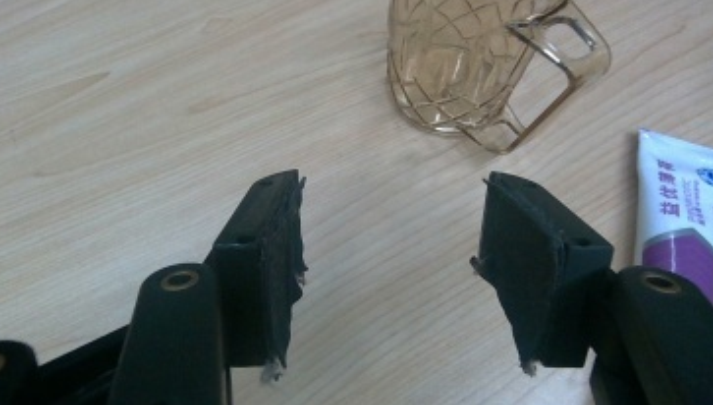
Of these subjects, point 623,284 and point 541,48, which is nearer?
point 623,284

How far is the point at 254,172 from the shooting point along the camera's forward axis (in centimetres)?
23.5

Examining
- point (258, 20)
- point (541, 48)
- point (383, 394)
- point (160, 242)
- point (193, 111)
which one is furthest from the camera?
point (258, 20)

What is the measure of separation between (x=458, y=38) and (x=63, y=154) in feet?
0.728

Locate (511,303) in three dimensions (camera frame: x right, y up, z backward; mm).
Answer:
(33, -21, -90)

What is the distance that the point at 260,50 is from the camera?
26.8 centimetres

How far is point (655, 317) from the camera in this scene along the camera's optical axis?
6.1 centimetres

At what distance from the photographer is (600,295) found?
0.247ft

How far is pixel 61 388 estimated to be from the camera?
6.2cm

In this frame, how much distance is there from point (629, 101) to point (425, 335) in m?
0.186

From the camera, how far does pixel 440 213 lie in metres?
0.225

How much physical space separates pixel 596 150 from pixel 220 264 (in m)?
0.232

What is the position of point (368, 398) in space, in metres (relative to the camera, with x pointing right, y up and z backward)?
(0.005, -0.087, -0.191)

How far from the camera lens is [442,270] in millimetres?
213

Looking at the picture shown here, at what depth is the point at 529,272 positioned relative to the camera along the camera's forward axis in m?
0.084

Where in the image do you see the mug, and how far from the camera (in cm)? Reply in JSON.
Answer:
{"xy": [468, 46], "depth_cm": 17.7}

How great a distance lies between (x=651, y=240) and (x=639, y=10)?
17.4 centimetres

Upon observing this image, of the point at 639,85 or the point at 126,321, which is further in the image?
the point at 639,85
